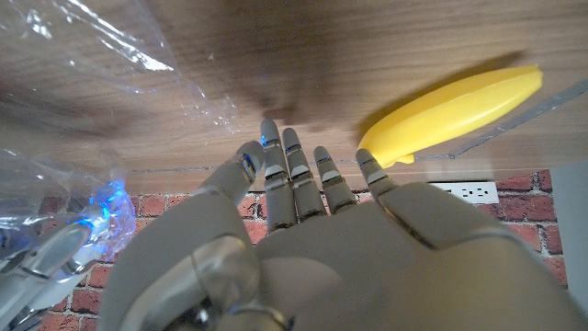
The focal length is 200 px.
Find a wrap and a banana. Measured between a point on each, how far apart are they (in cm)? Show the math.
Wrap: pixel (83, 55), depth ~ 11.5 cm
Banana: pixel (451, 105), depth ~ 13.1 cm
Offset in the image plane ~ 22.1 cm
Depth offset = 13.1 - 11.5 = 1.6 cm
Distance = sqrt(offset in the image plane**2 + depth offset**2) = sqrt(22.1**2 + 1.6**2) = 22.2 cm
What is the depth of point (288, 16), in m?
0.095
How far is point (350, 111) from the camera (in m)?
0.177
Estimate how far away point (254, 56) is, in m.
0.118
